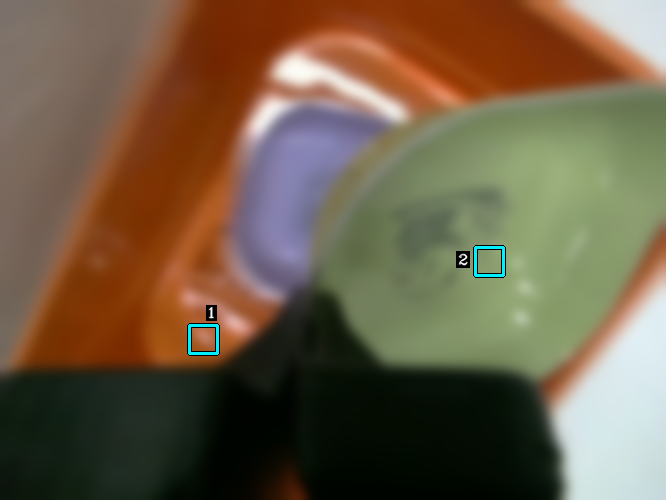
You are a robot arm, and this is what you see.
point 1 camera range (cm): 38
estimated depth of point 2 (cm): 19
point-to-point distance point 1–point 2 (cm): 28
